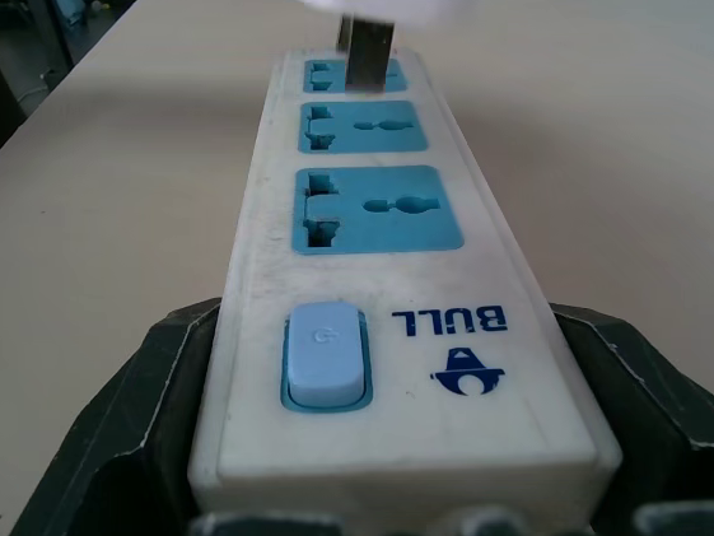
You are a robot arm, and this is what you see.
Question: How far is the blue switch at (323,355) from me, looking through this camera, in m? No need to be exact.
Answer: About 0.07 m.

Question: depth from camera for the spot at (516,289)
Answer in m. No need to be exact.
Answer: About 0.08 m.

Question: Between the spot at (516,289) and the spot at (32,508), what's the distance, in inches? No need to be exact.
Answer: About 3 in.

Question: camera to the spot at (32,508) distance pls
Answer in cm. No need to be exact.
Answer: About 5 cm.

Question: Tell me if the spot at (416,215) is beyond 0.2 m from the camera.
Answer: Nope.

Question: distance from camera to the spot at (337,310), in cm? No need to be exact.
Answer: About 8 cm.

